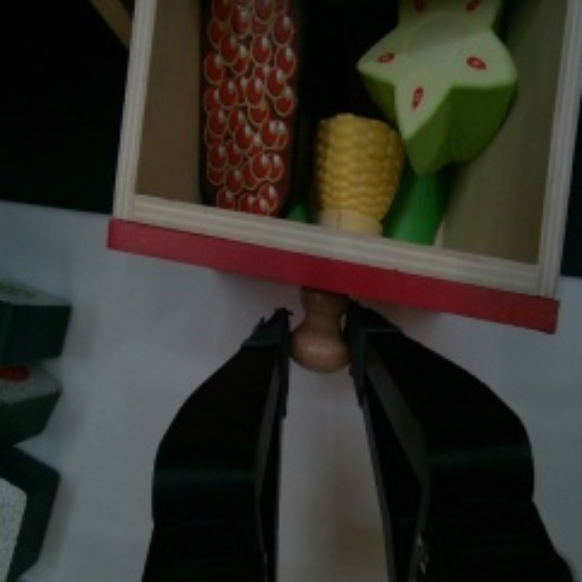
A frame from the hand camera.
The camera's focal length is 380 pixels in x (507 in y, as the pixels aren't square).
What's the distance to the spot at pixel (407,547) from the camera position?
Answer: It's about 10.0 cm away.
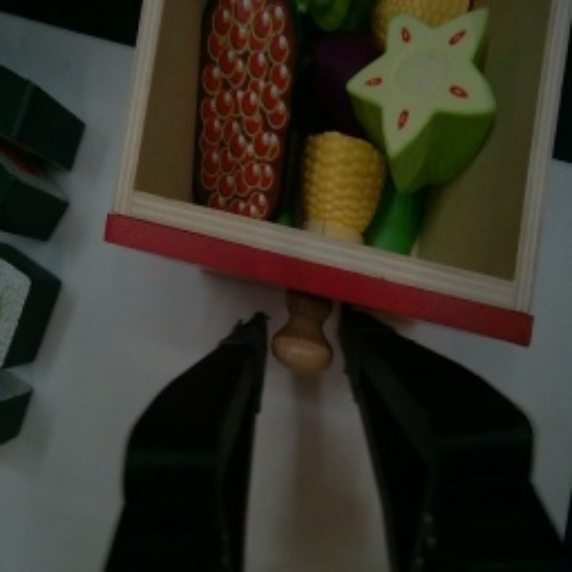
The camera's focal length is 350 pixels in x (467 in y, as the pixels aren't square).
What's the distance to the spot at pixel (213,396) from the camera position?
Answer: It's about 8.6 cm away.
